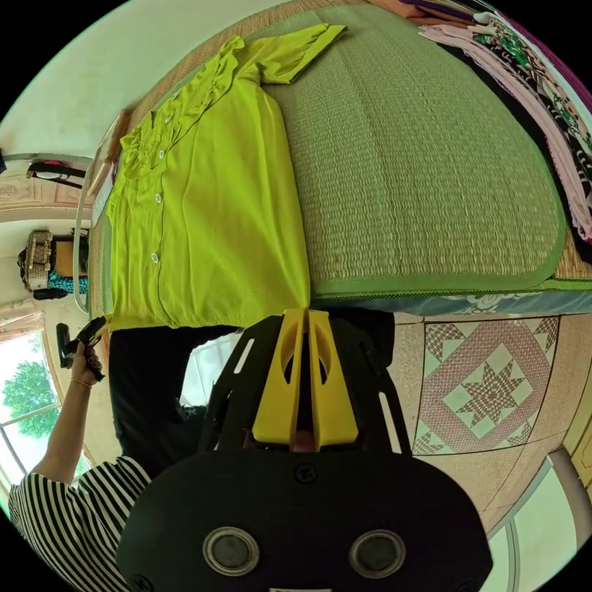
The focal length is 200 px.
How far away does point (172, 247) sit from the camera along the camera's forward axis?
38.5 centimetres

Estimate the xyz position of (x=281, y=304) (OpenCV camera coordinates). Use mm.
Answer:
(-19, 10, 263)

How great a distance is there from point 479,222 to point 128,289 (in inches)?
31.22

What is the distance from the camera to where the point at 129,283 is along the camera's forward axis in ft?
1.655

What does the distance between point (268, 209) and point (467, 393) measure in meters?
1.076

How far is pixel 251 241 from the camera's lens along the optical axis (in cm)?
28.9

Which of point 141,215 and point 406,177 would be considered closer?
point 406,177

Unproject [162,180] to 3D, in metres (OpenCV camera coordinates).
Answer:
(-0.344, -0.302, 0.416)

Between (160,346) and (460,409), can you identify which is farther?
(460,409)

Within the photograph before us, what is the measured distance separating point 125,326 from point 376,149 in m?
0.771

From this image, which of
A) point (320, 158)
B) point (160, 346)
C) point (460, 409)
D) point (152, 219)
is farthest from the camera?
point (460, 409)

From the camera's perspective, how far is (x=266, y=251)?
27.9cm

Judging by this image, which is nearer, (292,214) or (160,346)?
(292,214)

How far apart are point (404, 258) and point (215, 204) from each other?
31.0 centimetres

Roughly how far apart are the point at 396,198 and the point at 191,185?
38.2 centimetres

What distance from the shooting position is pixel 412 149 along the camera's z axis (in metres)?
0.190

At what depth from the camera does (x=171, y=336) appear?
588mm

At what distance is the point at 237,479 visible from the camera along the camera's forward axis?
3.9 centimetres

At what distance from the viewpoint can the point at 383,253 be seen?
0.210m

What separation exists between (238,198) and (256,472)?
33.9 centimetres

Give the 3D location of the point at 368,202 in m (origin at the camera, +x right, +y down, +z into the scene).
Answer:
(0.083, -0.111, 0.217)

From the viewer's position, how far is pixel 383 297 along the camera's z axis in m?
0.215

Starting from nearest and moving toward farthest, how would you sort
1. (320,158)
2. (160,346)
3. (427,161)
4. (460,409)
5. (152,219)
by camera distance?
(427,161)
(320,158)
(152,219)
(160,346)
(460,409)
